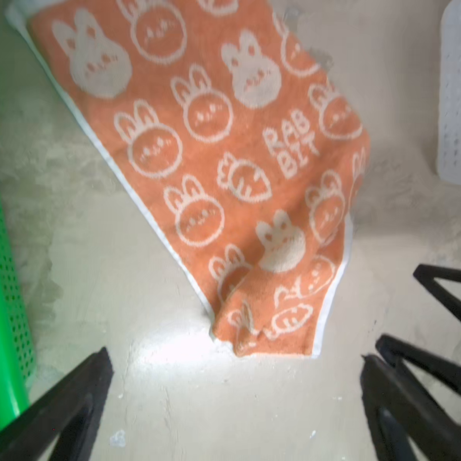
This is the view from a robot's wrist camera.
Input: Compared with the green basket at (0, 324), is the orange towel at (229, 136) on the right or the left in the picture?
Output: Right.
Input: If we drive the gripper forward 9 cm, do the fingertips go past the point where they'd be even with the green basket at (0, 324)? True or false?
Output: True.
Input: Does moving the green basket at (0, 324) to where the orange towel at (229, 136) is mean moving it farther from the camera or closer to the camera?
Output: Farther.
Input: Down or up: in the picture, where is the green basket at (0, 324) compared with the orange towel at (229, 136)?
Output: Down.
